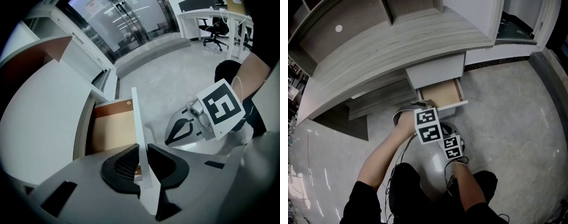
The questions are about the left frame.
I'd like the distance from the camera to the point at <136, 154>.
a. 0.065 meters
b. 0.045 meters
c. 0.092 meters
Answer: c. 0.092 meters
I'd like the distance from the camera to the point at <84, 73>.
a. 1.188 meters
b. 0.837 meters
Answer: a. 1.188 meters
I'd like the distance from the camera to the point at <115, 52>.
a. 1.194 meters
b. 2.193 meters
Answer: a. 1.194 meters
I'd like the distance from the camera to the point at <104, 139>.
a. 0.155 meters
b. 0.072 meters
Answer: a. 0.155 meters
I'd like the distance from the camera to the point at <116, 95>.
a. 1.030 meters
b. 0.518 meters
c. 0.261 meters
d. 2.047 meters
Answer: a. 1.030 meters
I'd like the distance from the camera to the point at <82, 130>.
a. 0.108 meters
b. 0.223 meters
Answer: a. 0.108 meters
